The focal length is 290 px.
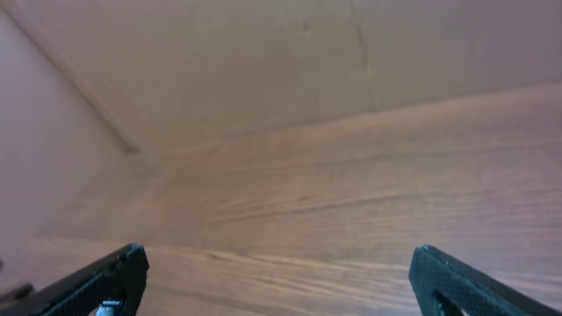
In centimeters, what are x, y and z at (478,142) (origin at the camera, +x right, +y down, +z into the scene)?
(31.7, -2.3, 44.8)

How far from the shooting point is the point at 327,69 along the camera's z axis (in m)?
0.620

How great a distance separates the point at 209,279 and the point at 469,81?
587 millimetres

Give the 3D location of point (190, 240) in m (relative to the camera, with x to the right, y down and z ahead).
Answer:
(-0.166, 0.158, 0.533)

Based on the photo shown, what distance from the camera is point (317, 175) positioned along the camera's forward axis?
54.1 centimetres

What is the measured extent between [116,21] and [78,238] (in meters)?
0.557

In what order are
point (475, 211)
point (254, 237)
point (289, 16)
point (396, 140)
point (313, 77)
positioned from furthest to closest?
point (313, 77) > point (289, 16) > point (396, 140) > point (254, 237) > point (475, 211)

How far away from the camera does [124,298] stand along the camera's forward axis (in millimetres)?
83

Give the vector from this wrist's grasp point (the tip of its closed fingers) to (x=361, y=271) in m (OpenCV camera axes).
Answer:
(0.104, 0.109, 0.261)

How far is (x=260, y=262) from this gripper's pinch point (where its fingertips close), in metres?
0.357

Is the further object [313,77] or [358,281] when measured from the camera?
[313,77]

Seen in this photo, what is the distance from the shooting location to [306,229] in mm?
446

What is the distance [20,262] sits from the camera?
72.4cm

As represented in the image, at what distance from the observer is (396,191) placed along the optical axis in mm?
434

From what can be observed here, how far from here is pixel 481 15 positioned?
0.472 meters

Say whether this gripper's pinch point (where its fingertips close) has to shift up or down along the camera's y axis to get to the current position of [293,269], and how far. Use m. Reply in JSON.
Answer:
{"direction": "down", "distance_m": 0.123}

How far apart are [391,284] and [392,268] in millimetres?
22

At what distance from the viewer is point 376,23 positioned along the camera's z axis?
0.533 m

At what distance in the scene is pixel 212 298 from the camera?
411mm

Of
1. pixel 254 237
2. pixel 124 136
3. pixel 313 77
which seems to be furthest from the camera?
pixel 124 136

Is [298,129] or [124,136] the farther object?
[124,136]

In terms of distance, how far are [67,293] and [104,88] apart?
3.289 feet

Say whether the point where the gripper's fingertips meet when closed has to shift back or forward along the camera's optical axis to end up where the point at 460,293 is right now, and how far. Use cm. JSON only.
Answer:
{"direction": "back", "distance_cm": 2.4}

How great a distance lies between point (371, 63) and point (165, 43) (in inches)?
19.71

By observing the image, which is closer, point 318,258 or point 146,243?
point 318,258

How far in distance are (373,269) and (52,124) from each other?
102.8 cm

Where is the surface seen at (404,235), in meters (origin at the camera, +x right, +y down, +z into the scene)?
(0.165, 0.104, 0.372)
